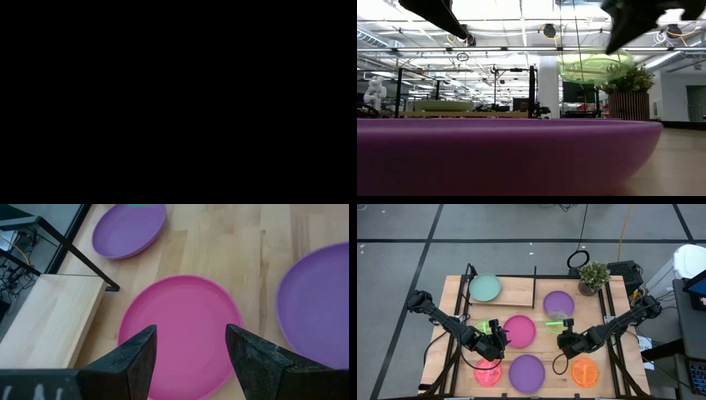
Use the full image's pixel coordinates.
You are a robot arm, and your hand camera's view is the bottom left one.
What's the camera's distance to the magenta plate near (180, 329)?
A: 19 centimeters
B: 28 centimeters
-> B
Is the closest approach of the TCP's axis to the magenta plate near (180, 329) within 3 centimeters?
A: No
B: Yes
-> A
